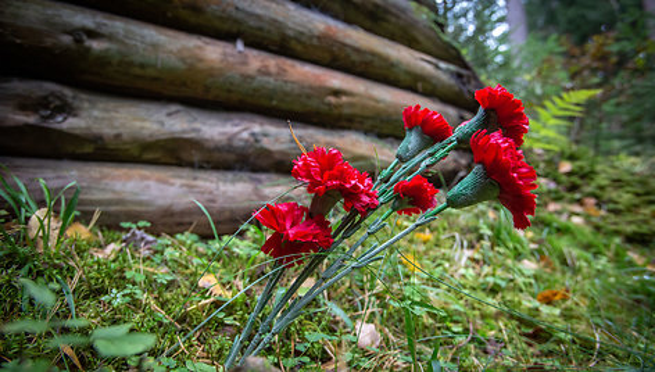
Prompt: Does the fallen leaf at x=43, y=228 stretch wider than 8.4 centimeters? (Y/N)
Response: N.

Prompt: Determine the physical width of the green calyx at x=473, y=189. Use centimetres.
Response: About 1.7 centimeters.

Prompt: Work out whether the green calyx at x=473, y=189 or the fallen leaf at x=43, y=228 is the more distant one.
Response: The fallen leaf.

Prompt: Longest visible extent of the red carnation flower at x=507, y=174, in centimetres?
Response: About 6.1 centimeters.

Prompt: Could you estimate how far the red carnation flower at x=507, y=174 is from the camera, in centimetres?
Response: About 20.9 centimeters.

